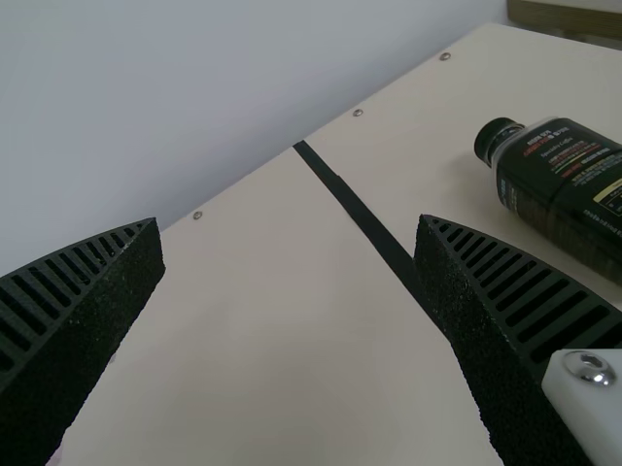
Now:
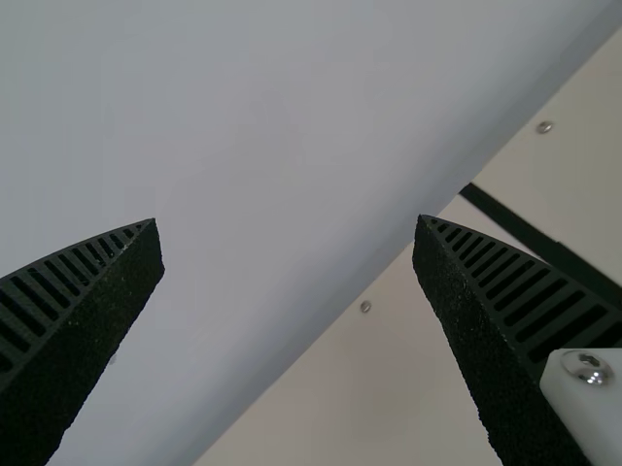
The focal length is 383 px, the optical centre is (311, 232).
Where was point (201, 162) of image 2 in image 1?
[92, 41]
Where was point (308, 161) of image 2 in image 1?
[184, 81]
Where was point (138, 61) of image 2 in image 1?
out of view
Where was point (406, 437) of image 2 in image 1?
[195, 300]
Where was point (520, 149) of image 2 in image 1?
[339, 124]
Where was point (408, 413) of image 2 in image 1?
[203, 284]
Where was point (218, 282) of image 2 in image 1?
[74, 161]
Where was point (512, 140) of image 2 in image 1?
[337, 118]
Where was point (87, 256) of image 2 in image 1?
on the gripper
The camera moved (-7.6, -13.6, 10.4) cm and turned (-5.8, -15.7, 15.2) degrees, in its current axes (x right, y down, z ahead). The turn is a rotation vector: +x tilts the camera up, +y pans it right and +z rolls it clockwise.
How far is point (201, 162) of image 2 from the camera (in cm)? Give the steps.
Match in image 1: (92, 41)
Lens distortion: small
Without the rotation = (92, 41) rotated by (5.8, 15.7, -15.2) degrees = (166, 65)
Shift in y = 65 − 162 = -97 px
Pixels from centre = 65 − 232 = -167 px
Depth = (focal length × move down − pixels from centre × move ahead) / shift = (383 × (-13.6) − (-167) × 10.4) / (-97) = (-5208.8 − (-1736.8)) / (-97) = -3472 / (-97) = 35.8 cm
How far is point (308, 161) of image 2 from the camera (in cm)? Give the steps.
Match in image 1: (184, 81)
Lens distortion: small
Without the rotation = (184, 81) rotated by (5.8, 15.7, -15.2) degrees = (251, 71)
Shift in y = 71 − 161 = -90 px
Pixels from centre = 71 − 232 = -161 px
Depth = (focal length × move down − pixels from centre × move ahead) / shift = (383 × (-13.6) − (-161) × 10.4) / (-90) = (-5208.8 − (-1674.4)) / (-90) = -3534.4 / (-90) = 39.3 cm
